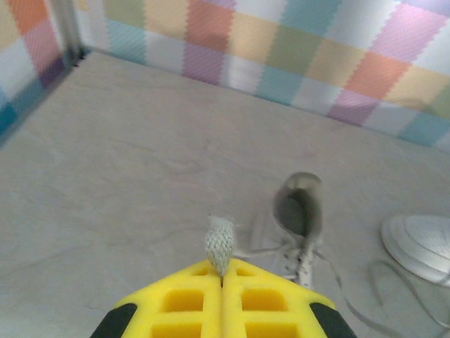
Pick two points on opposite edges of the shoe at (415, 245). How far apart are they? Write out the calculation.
Physical size ≈ 9.5 cm
Opposite edges: (415, 215), (415, 274)
Size in pixels = 274 - 215 = 59 px
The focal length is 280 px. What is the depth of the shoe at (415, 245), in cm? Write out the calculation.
Depth = focal length · physical size / size in pixels = 280 · 9.5 / 59 = 45.1 cm
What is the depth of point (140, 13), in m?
0.550
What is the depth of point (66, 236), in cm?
38.4
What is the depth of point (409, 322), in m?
0.403
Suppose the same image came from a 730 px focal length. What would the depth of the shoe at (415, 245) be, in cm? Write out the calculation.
Depth = focal length · physical size / size in pixels = 730 · 9.5 / 59 = 117.5 cm
